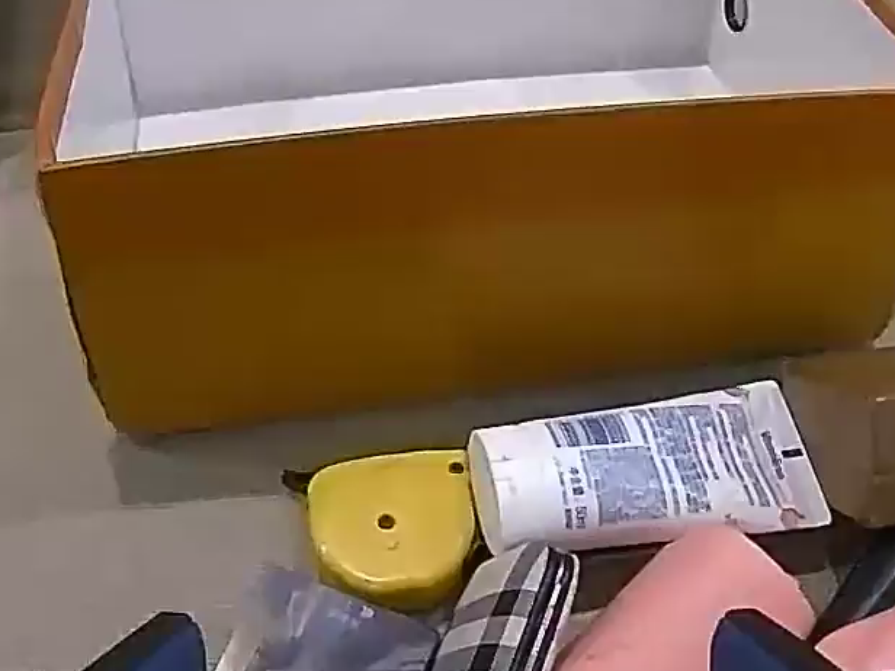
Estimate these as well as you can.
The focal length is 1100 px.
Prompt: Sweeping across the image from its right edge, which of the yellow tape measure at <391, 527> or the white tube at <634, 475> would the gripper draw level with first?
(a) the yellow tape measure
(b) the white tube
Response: b

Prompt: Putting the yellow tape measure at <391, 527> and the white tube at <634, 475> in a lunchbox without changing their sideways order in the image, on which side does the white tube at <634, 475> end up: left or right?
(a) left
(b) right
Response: b

